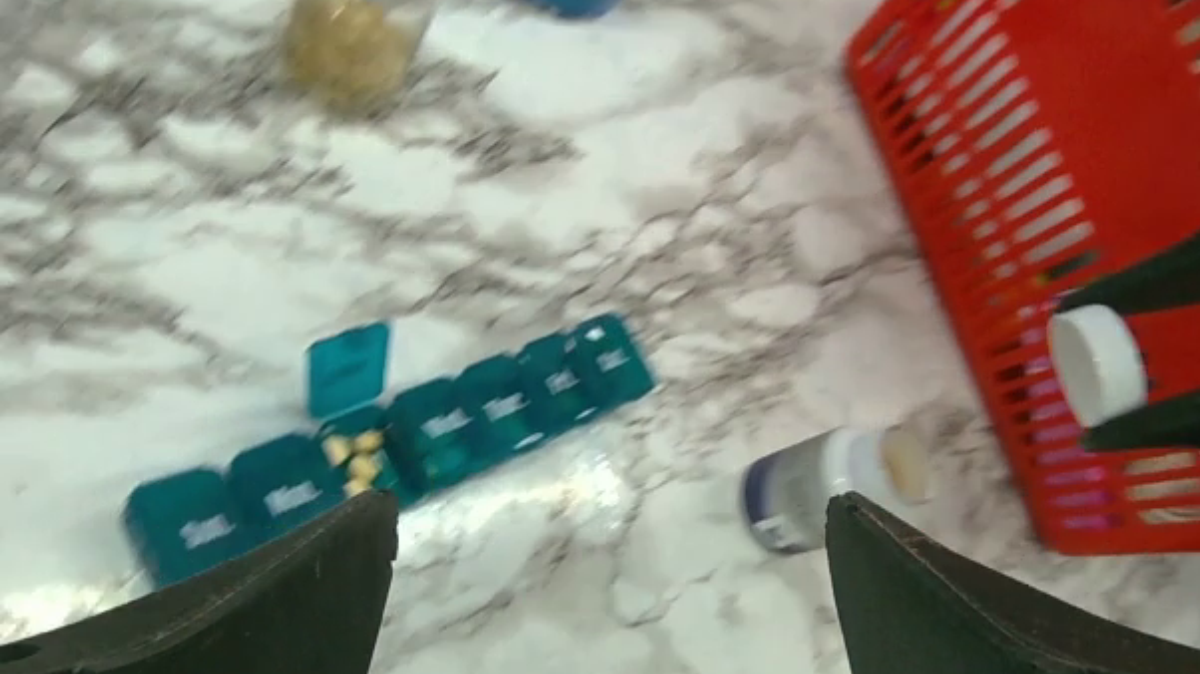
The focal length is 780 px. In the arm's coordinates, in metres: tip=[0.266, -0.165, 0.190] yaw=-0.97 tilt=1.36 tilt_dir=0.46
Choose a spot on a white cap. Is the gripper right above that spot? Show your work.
White cap: pixel (1097, 355)
Going straight down, the gripper lands at: (376, 634)
Offset right in the picture ≈ 0.146 m
Offset up in the picture ≈ 0.063 m
Picture right, in the arm's axes = (cos(yaw), sin(yaw)) = (cos(-0.97), sin(-0.97)) = (0.565, -0.825)
Picture up, in the arm's axes = (-sin(yaw), cos(yaw)) = (0.825, 0.565)
Move = offset right · picture right + offset up · picture up = 0.146 · (0.565, -0.825) + 0.063 · (0.825, 0.565) = (0.134, -0.085) m
Target = tip + move = (0.266, -0.165) + (0.134, -0.085) = (0.400, -0.250) m
Length of the move = √(0.134² + (-0.085)²) = 0.159 m
Lined up (within 0.02 m)? 0.159 ≥ 0.02, so no
